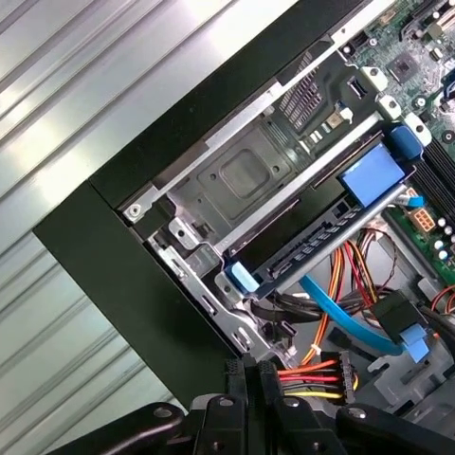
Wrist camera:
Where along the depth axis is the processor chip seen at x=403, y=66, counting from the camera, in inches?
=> 12.7 in, roughly.
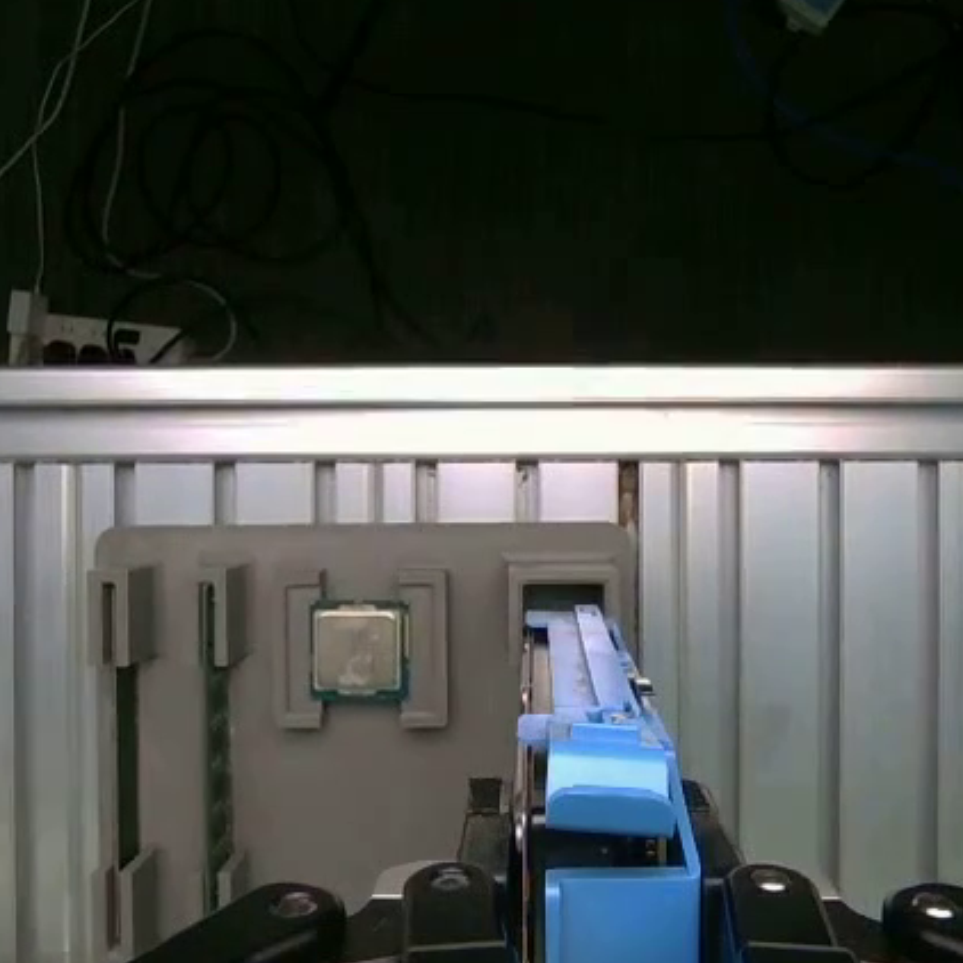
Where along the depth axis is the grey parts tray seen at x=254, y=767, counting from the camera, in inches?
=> 13.6 in, roughly.
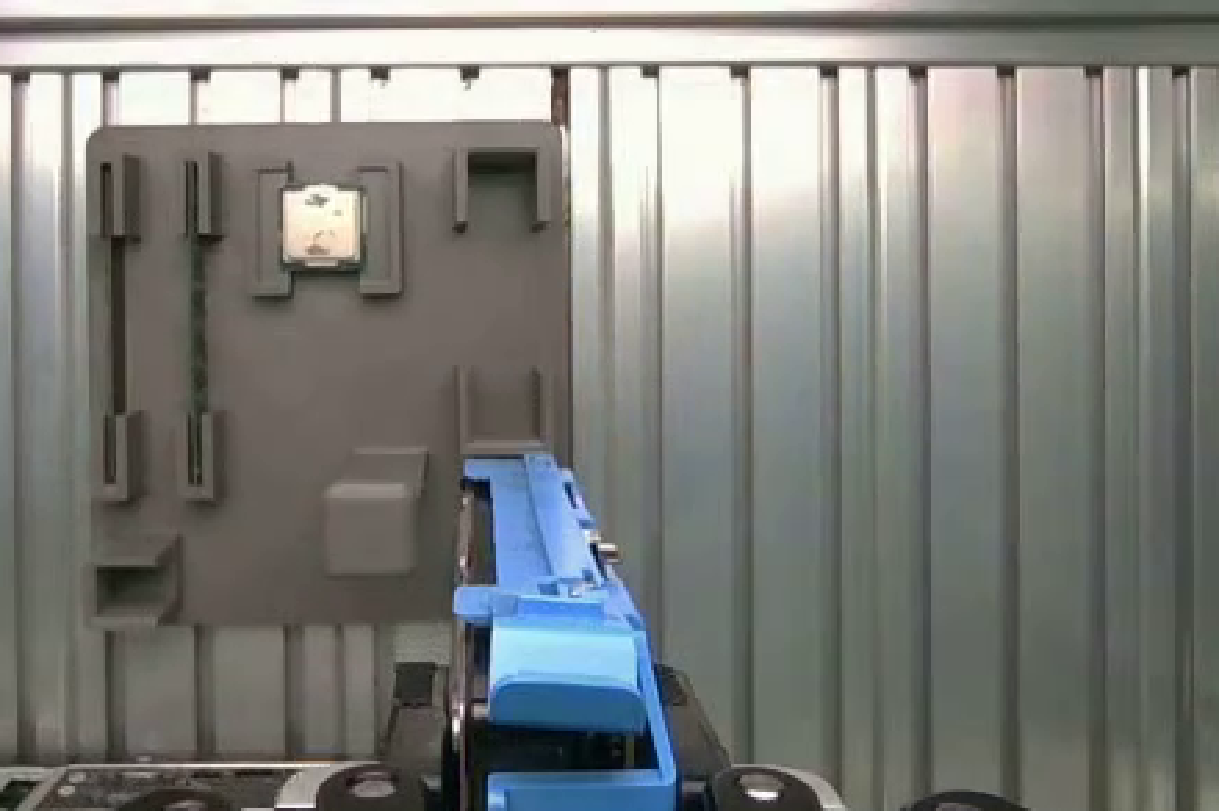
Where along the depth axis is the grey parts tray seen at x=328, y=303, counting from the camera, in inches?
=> 18.5 in, roughly.
